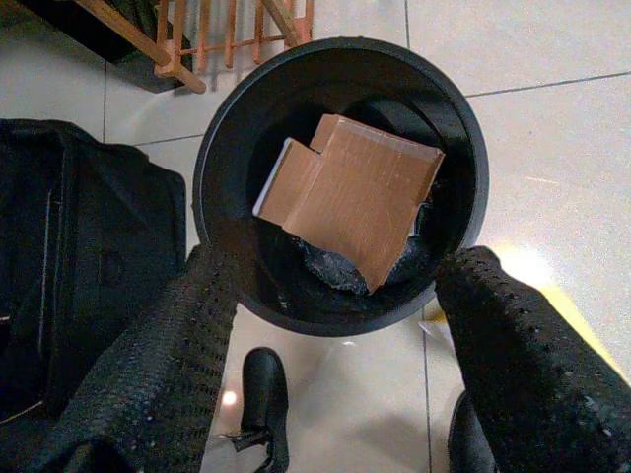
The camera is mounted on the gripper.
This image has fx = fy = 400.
Q: How far off is the spot at (318,202) from whoever took this picture? Tell me briefly.
A: About 44.1 cm.
Q: In terms of distance to the camera, which is greater: the spot at (173,390) or the spot at (452,32)? Answer in a sentence.
A: That would be the spot at (452,32).
Q: The spot at (422,30): more than 30 cm from the lens or not? Yes or no?
A: yes
